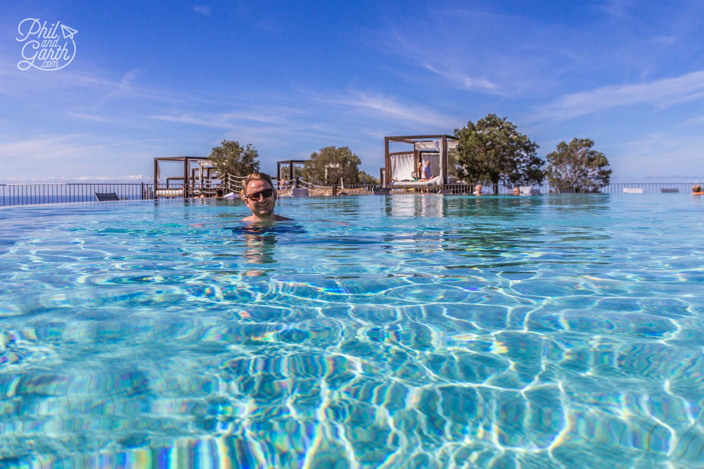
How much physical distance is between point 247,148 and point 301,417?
32877 millimetres

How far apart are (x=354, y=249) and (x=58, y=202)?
22284 millimetres

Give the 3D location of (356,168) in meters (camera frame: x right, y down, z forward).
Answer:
(0.39, -6.33, 43.22)

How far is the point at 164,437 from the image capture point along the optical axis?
145 cm

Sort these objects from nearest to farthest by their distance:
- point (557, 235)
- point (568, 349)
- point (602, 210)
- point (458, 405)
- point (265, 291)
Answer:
point (458, 405)
point (568, 349)
point (265, 291)
point (557, 235)
point (602, 210)

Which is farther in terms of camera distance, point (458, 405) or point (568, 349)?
point (568, 349)

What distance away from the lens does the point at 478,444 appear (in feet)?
4.62

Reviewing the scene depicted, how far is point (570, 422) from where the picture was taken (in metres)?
1.51

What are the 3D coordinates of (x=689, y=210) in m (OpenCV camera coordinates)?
(9.35, -0.66, 12.45)

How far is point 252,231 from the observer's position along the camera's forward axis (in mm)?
7148

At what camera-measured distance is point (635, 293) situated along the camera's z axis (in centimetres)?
311

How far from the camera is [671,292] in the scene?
10.3 ft

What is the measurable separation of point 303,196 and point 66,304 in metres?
25.4

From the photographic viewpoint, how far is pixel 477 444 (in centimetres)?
141

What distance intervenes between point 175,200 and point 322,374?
1040 inches

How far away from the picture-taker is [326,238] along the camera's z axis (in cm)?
655

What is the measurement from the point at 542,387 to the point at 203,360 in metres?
1.43

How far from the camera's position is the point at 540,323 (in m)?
2.45

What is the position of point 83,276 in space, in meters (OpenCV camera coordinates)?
(-2.28, 0.35, 3.82)

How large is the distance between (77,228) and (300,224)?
4.12m

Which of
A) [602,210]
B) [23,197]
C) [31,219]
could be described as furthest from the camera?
[23,197]

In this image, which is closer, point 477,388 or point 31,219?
point 477,388

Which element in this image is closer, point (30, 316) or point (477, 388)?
point (477, 388)
